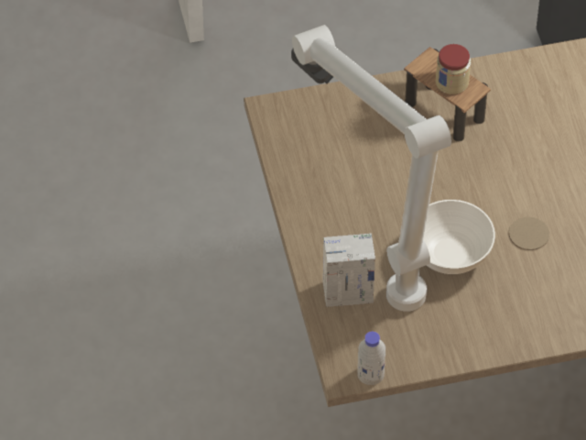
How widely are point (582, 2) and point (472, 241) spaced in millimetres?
1315

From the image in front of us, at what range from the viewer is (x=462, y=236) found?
5.532 meters

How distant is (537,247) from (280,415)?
0.900m

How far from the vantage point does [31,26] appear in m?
6.836

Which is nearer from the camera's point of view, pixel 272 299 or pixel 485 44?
pixel 272 299

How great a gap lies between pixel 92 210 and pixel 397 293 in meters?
1.299

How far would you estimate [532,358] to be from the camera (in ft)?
17.552

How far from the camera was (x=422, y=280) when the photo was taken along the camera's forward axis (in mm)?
5427

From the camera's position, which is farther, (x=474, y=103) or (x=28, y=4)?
(x=28, y=4)

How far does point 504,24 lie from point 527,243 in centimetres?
143.6

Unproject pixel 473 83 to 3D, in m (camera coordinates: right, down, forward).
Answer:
(0.401, -0.301, 5.651)

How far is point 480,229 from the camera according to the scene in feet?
18.083

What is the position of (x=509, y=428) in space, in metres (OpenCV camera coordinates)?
(0.516, 0.496, 6.074)

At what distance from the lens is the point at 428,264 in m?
5.423

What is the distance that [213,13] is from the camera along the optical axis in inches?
270.20

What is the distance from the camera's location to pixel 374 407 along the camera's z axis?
6109 millimetres

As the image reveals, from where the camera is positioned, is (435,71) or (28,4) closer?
(435,71)
